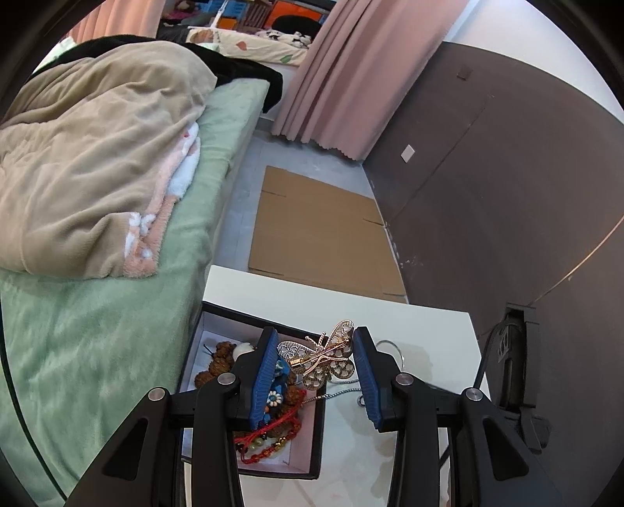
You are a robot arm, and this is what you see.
[request] Straight-line distance, the point at x=257, y=331 to the point at x=367, y=68?
(a) 750 mm
(b) 1505 mm
[reply] (b)
[request] Out of the point at x=420, y=199 and the point at x=257, y=331, which is closer in?
(a) the point at x=257, y=331
(b) the point at x=420, y=199
[reply] (a)
[request] Looking at this photo, would you say the point at x=401, y=73 is nearer to the camera than the point at x=307, y=296?
(a) Yes
(b) No
[reply] (b)
[request] For the point at x=490, y=306 and the point at x=367, y=68, which is farther from the camera?
(a) the point at x=367, y=68
(b) the point at x=490, y=306
[reply] (a)
